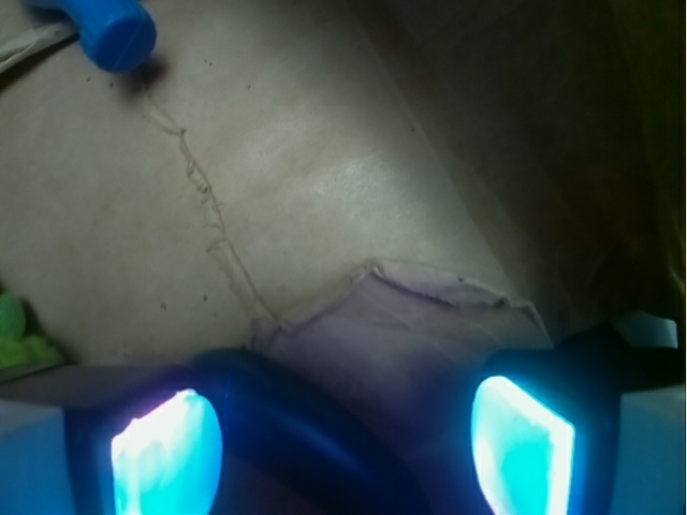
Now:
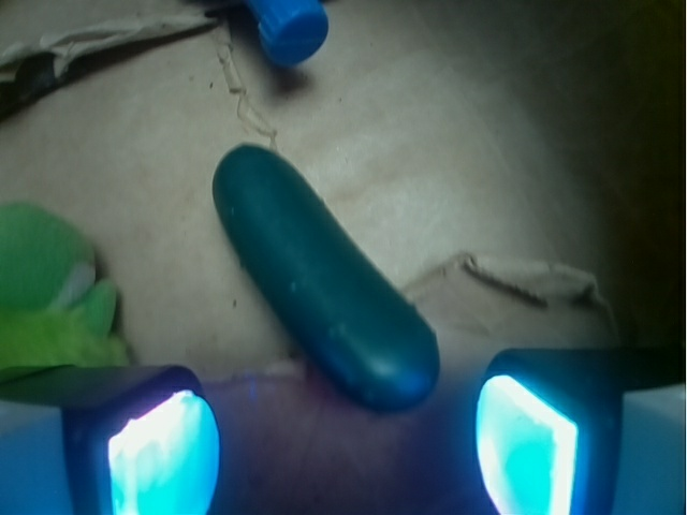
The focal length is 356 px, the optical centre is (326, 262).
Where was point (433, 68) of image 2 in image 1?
[347, 40]
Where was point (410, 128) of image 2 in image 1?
[325, 112]
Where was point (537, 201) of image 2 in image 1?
[460, 182]
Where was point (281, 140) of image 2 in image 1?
[191, 137]
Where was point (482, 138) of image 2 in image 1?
[402, 118]
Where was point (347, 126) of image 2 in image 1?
[258, 115]
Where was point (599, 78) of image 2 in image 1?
[525, 43]
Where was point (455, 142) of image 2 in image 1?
[374, 124]
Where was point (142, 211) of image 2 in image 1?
[62, 226]
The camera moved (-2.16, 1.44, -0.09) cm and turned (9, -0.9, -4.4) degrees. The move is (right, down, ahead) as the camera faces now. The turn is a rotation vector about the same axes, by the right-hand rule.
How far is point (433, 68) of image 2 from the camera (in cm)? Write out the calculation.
Same point in image 1: (347, 40)
Lens distortion: too large to triangulate
Depth ≈ 10.9 cm
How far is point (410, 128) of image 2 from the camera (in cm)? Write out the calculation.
Same point in image 1: (325, 112)
Lens distortion: small
With the camera's turn undone = (325, 112) rotated by (-9, 0.9, 4.4) degrees = (339, 175)
Disparity in x = 339 - 410 = -71 px
Pixels from centre = 339 - 326 = 13 px
Depth = (focal length × move right - pixels from centre × move ahead) / disparity = (356 × (-2.16) - 13 × (-0.09)) / (-71) = (-768.96 - (-1.17)) / (-71) = -767.79 / (-71) = 10.8 cm
